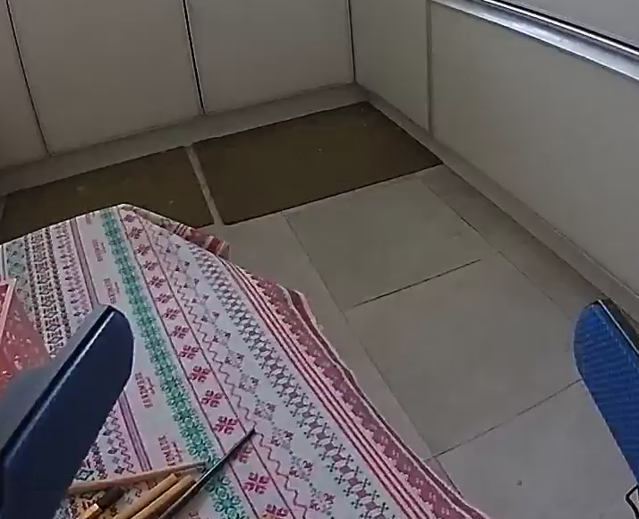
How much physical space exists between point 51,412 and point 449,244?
3.009 feet

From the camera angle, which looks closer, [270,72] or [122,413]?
[122,413]

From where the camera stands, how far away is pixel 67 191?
4.018 feet

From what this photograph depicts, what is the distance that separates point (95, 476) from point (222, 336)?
16.7 centimetres

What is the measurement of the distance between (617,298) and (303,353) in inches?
22.07

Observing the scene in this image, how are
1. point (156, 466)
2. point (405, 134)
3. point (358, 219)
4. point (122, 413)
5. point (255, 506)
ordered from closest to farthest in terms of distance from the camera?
point (255, 506) < point (156, 466) < point (122, 413) < point (358, 219) < point (405, 134)

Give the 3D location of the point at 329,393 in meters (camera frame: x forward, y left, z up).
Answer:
(0.415, -0.007, -0.103)

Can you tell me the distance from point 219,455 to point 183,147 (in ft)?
3.537

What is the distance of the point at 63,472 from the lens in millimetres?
79

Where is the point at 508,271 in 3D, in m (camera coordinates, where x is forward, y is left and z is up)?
(0.876, -0.310, -0.026)

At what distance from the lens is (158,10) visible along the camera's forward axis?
110.2 cm

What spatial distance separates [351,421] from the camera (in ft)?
1.280

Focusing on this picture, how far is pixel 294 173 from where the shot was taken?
1202mm

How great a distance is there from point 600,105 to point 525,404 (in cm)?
39.9

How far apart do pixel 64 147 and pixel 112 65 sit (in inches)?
9.25

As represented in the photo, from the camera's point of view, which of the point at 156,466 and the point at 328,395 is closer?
the point at 156,466

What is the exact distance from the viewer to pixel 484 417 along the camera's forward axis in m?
0.667

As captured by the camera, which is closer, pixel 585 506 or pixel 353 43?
pixel 585 506

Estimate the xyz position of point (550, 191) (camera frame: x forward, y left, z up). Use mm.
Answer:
(785, -351, 95)

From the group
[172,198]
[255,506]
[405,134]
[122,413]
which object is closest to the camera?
[255,506]

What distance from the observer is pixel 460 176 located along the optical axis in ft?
3.642

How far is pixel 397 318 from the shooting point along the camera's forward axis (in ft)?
2.720

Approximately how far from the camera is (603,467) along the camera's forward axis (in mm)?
572
